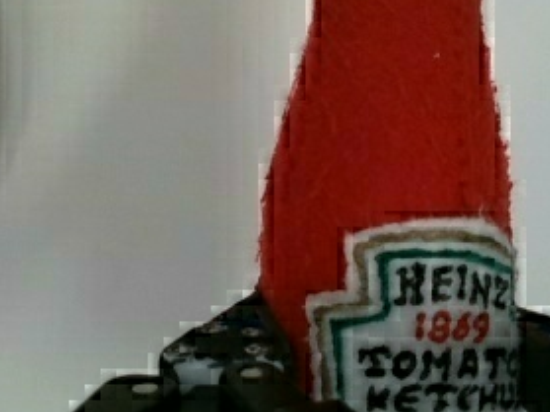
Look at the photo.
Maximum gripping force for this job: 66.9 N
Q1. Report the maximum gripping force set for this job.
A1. The maximum gripping force is 66.9 N.

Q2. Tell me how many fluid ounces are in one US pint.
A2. There are 16 US fluid ounces in one US pint.

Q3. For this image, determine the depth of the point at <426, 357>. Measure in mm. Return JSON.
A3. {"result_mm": 136}

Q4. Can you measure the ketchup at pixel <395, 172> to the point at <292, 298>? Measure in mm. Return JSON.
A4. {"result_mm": 38}

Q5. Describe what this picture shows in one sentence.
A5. A red fuzzy ketchup bottle-shaped item with a stitched-looking Heinz label stands against a pale, plain background, with dark gripper parts at the bottom edge.

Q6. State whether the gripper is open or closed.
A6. Unclear from this view

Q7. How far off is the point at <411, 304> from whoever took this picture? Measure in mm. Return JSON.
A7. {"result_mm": 137}

